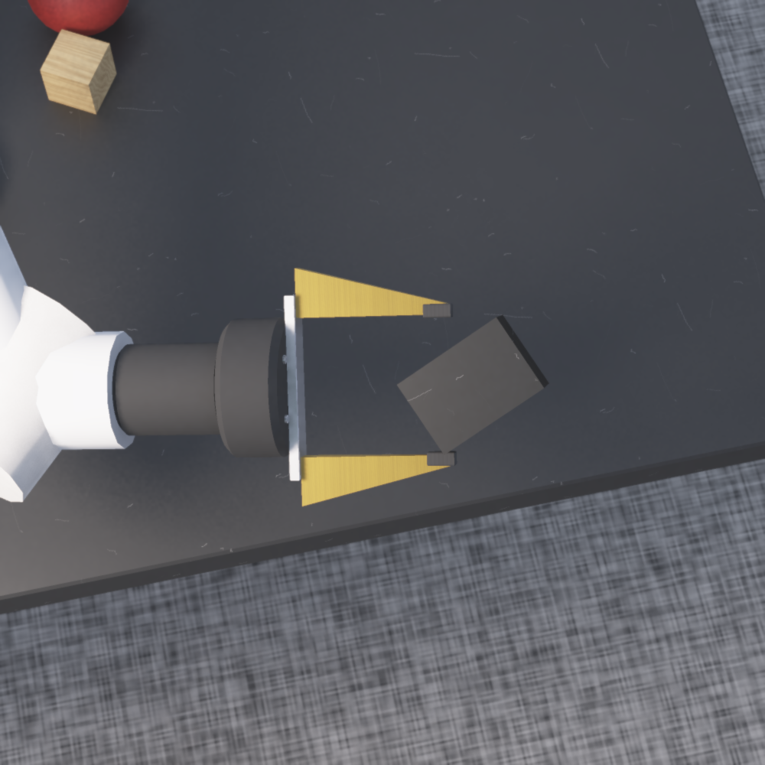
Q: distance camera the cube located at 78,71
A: Approximately 1.37 m.
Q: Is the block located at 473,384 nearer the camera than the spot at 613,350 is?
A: Yes.
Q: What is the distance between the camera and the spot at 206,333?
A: Approximately 1.32 m.
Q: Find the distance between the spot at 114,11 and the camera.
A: Approximately 1.40 m.
